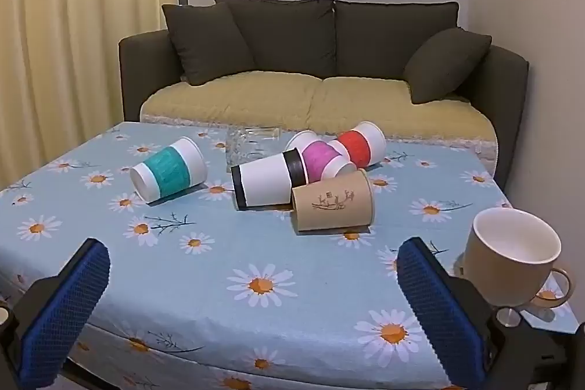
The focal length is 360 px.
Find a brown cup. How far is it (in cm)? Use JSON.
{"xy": [333, 203], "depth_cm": 38.4}
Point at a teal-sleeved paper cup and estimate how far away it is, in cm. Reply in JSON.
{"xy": [175, 169], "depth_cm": 47.3}
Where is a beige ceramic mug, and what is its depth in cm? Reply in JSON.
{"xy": [514, 240], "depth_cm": 28.4}
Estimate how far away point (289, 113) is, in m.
1.046
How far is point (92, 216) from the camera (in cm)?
43.9
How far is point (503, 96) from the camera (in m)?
0.841
